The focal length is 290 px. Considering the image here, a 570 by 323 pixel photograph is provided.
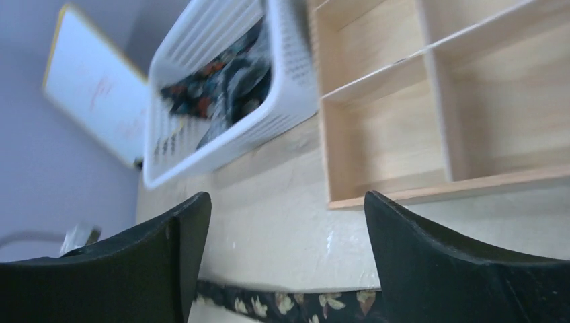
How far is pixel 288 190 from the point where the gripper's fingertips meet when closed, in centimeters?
23.3

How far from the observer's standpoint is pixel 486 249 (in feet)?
0.241

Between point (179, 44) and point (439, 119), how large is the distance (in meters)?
0.463

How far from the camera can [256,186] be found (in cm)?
43.2

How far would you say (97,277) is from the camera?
6.1 cm

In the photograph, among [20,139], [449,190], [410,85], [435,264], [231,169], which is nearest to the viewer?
[435,264]

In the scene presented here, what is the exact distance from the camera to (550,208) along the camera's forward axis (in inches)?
7.82

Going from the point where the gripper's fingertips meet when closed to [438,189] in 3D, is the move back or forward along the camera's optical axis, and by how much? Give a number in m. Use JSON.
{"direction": "forward", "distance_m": 0.056}

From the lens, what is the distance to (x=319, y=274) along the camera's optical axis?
1.084 feet

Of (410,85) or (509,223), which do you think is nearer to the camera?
(509,223)

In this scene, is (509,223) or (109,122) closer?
(509,223)

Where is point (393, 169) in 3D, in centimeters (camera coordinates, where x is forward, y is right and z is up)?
(28.0, 9.9, -0.3)

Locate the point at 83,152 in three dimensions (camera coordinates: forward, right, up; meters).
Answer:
(0.767, -0.551, 0.037)

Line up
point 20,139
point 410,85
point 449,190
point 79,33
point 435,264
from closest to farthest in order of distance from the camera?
point 435,264, point 449,190, point 410,85, point 79,33, point 20,139

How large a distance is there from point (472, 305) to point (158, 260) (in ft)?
0.276

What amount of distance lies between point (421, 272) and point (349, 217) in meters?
0.229

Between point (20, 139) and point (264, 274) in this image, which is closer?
point (264, 274)

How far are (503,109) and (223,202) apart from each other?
0.397m

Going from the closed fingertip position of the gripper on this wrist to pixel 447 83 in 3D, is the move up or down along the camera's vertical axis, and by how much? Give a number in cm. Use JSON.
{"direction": "up", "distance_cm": 8.3}

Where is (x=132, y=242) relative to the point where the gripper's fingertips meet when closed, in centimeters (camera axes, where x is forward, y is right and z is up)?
(-6.9, -4.2, -0.6)

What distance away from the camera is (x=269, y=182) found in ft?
1.351

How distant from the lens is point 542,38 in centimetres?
21.1

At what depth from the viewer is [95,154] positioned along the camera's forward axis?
78.6cm

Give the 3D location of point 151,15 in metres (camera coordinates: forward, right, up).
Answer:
(0.627, -0.301, 0.326)

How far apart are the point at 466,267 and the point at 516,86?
8.69 inches

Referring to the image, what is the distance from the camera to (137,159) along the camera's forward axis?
76.4cm

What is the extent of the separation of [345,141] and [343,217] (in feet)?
0.270
